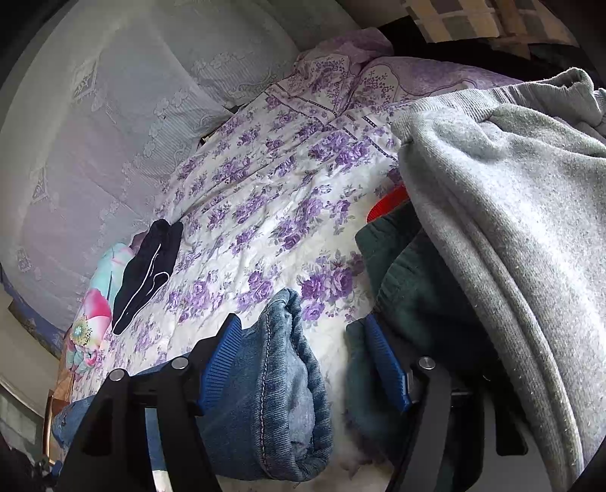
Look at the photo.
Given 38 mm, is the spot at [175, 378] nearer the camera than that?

No.

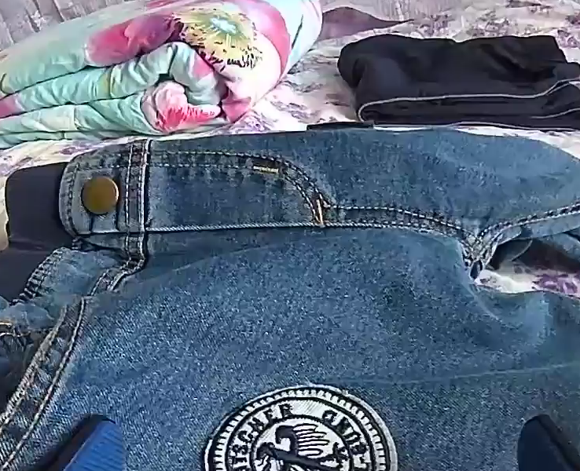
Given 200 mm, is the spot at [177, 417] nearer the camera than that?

Yes.

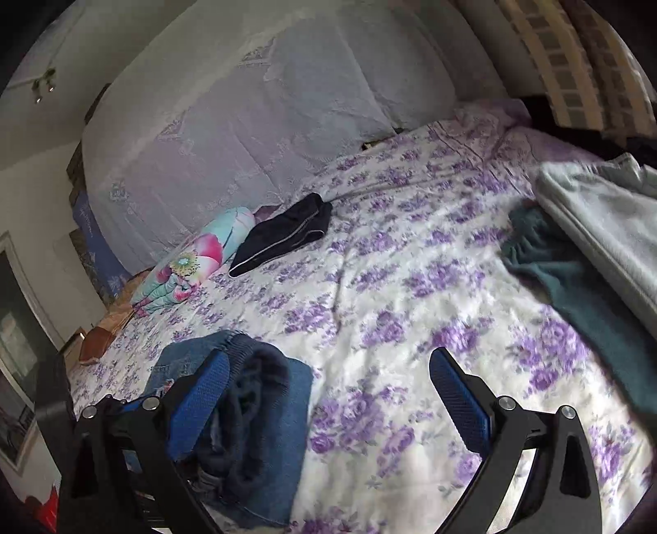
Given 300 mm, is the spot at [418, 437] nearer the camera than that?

Yes.

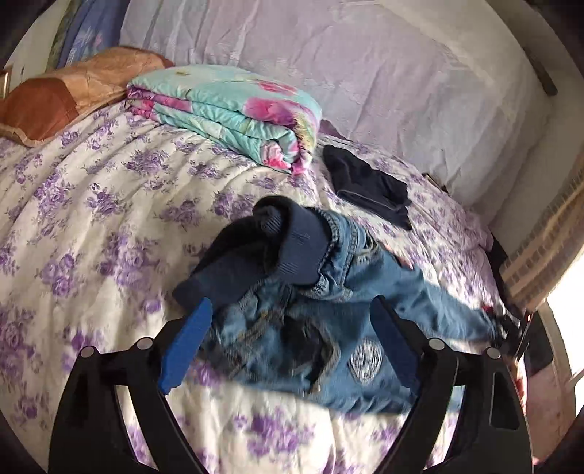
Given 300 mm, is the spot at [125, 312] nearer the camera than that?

Yes.

